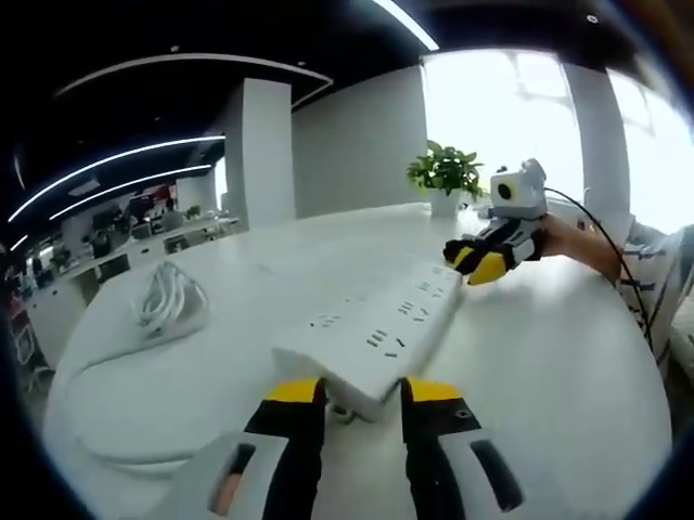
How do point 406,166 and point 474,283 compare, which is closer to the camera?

Point 474,283.

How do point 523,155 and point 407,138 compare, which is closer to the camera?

Point 523,155.

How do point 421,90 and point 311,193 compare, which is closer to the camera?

Point 421,90.

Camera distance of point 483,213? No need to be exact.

0.9 m.

